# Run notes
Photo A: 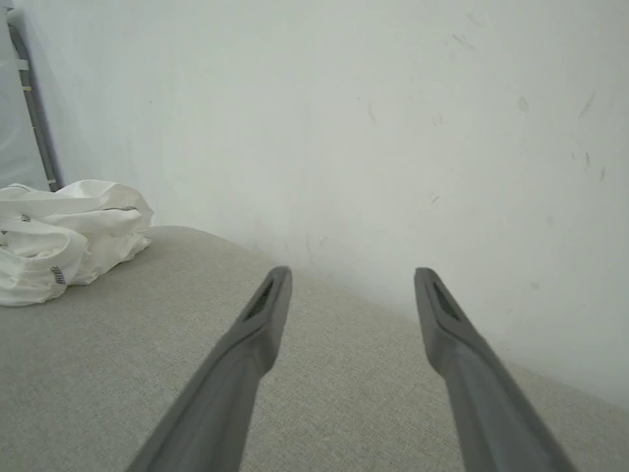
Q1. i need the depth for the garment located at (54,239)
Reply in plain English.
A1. 37.2 centimetres from the camera.

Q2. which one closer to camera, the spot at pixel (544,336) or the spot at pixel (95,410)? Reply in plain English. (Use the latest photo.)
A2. I'd say the spot at pixel (95,410).

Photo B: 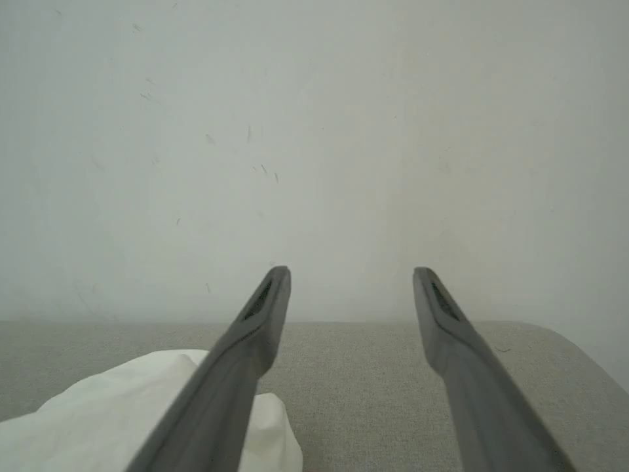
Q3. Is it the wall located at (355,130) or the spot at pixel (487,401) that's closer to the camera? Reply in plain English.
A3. The spot at pixel (487,401), it seems.

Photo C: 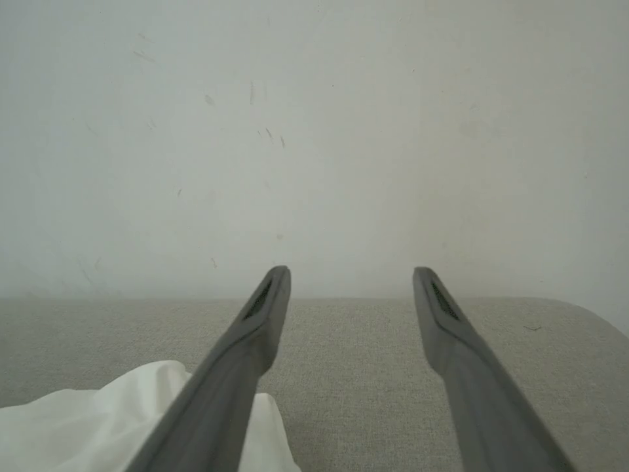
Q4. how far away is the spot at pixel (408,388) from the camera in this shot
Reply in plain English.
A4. Depth: 26.8 centimetres.

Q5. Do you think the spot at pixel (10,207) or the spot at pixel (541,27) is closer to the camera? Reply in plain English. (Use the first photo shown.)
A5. The spot at pixel (541,27) is closest.

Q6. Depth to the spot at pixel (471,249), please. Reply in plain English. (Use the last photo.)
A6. 49.2 centimetres or so.

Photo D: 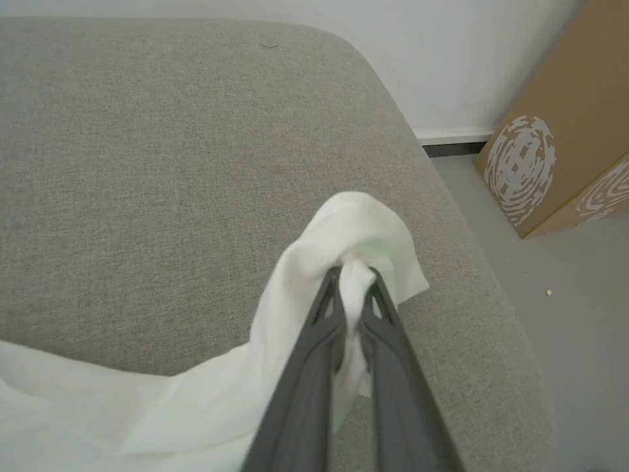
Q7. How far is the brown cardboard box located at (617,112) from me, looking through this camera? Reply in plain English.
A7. Its depth is about 47.1 centimetres.

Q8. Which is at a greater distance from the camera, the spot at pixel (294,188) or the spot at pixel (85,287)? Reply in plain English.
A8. The spot at pixel (294,188), it's more distant.

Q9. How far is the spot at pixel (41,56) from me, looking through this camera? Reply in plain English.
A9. Around 26.6 centimetres.

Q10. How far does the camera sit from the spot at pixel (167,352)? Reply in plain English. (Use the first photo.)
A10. About 30.4 centimetres.

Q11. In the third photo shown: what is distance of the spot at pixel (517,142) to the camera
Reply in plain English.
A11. It's roughly 41.7 centimetres from the lens.

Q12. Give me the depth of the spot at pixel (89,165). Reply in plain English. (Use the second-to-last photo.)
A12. 54.7 centimetres.

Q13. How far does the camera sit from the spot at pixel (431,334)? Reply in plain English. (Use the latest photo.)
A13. About 19.0 centimetres from the camera.

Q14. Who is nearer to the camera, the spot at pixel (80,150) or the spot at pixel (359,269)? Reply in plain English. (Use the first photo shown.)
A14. The spot at pixel (359,269).

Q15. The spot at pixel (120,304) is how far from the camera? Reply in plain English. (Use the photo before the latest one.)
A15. 47.1 centimetres, roughly.

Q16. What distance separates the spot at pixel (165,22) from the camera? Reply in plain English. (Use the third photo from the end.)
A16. The spot at pixel (165,22) sits about 47.5 centimetres away.

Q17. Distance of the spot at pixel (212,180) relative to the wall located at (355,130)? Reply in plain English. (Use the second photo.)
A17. It's about 24.1 centimetres.

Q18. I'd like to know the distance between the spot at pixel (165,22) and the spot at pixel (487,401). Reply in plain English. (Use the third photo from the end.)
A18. Roughly 58.8 centimetres in a straight line.

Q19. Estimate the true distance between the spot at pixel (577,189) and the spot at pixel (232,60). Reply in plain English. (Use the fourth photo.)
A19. About 63.8 centimetres.

